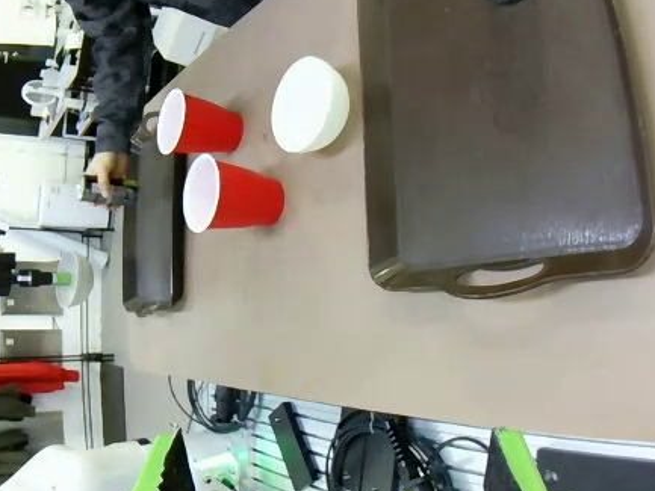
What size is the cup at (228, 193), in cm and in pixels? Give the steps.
Real size ≈ 13.2 cm
Edges: (183, 193), (283, 193)
Size in pixels = 283 − 183 = 100 px
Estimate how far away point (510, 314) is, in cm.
44.8
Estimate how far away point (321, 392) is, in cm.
64.5
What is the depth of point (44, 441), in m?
3.738
